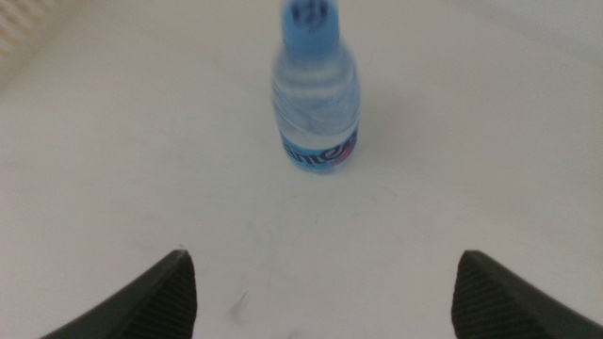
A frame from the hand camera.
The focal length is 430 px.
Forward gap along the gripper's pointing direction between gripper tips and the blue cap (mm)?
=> It's 142mm.
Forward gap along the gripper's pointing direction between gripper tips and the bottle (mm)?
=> It's 161mm.
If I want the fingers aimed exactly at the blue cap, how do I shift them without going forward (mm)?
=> Translate 2mm left and 66mm up.
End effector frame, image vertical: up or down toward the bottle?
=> The answer is up.
